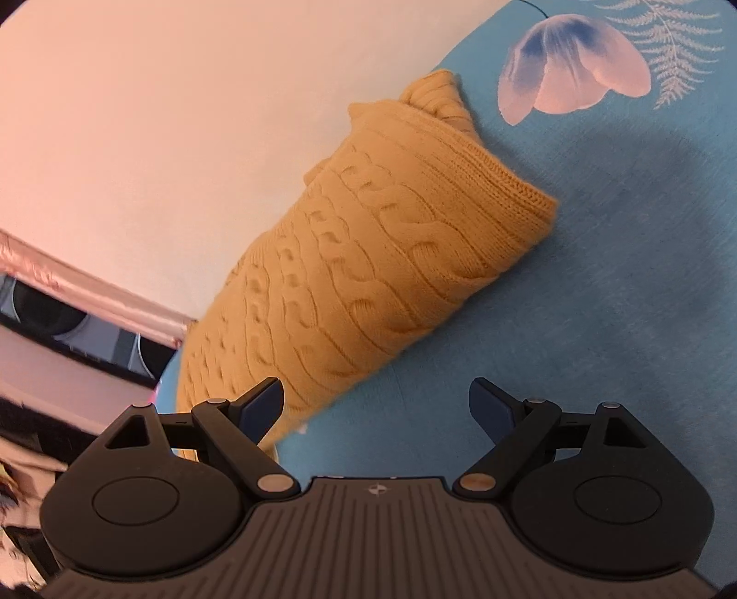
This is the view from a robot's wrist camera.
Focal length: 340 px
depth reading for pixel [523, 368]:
14.6 centimeters.
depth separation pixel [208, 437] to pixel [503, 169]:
7.9 centimeters.
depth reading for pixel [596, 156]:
14.4 centimeters.
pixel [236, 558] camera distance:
3.8 centimeters.
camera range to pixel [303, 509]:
5.1 centimeters.
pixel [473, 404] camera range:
12.2 centimeters.
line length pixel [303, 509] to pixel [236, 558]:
1.6 centimeters.
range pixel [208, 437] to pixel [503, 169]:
16.5 centimeters.
